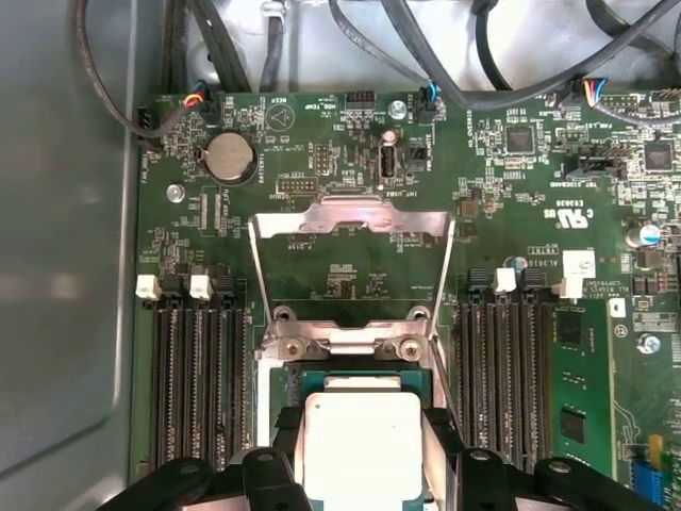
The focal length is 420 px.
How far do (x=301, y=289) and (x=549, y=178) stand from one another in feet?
0.374

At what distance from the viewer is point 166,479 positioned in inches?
3.85

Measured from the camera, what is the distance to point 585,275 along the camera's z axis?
17.3cm

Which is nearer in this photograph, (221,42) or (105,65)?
(105,65)

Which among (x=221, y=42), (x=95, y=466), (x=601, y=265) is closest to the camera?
(x=95, y=466)

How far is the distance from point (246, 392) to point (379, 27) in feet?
0.574

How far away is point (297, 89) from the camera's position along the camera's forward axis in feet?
0.648

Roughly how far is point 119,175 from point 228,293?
0.215ft

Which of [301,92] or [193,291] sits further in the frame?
[301,92]

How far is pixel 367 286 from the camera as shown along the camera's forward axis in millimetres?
174

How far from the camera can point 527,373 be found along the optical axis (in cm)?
16.7

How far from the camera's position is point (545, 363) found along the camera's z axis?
0.165m

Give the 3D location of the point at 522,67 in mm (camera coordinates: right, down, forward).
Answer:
(86, -89, 194)

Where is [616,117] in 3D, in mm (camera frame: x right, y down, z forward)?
(109, -56, 163)

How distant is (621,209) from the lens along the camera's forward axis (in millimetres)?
175

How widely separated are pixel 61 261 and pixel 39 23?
72 millimetres

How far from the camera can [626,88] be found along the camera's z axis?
0.629 ft

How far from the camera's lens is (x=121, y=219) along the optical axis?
171mm

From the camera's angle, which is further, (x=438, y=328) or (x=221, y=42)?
(x=221, y=42)

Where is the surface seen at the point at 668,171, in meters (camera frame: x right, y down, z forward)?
(0.139, -0.037, 0.176)

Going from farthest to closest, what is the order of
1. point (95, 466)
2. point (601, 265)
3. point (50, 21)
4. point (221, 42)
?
point (221, 42) → point (601, 265) → point (95, 466) → point (50, 21)

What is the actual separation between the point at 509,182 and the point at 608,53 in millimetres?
62

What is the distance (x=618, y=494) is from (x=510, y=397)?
74mm
